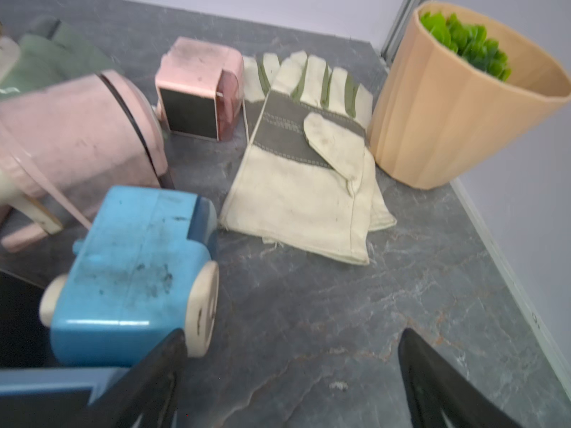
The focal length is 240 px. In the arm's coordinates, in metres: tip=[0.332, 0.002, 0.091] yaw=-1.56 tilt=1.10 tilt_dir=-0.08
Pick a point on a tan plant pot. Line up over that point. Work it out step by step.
Tan plant pot: pixel (446, 122)
Where the gripper would land: (270, 364)
Error right in the picture ~ 0.127 m
Error up in the picture ~ 0.154 m
Picture right, in the arm's axes = (cos(yaw), sin(yaw)) = (cos(-1.56), sin(-1.56)) = (0.011, -1.000)
Picture up, in the arm's axes = (-sin(yaw), cos(yaw)) = (1.000, 0.011)
Move = error right * picture right + error up * picture up = 0.127 * (0.011, -1.000) + 0.154 * (1.000, 0.011) = (0.155, -0.125) m
Target = tip + move = (0.332, 0.002) + (0.155, -0.125) = (0.487, -0.123) m
Distance to move = sqrt(0.155**2 + (-0.125)**2) = 0.199 m
Lined up before moving (within 0.02 m)? 0.199 >= 0.02, so no
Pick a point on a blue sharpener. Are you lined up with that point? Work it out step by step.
Blue sharpener: pixel (138, 266)
Where the gripper would land: (270, 364)
Error right in the picture ~ -0.071 m
Error up in the picture ~ 0.030 m
Picture right, in the arm's axes = (cos(yaw), sin(yaw)) = (cos(-1.56), sin(-1.56)) = (0.011, -1.000)
Picture up, in the arm's axes = (-sin(yaw), cos(yaw)) = (1.000, 0.011)
Move = error right * picture right + error up * picture up = -0.071 * (0.011, -1.000) + 0.030 * (1.000, 0.011) = (0.029, 0.071) m
Target = tip + move = (0.332, 0.002) + (0.029, 0.071) = (0.361, 0.073) m
Distance to move = sqrt(0.029**2 + 0.071**2) = 0.077 m
Lined up (within 0.02 m)? 0.077 >= 0.02, so no
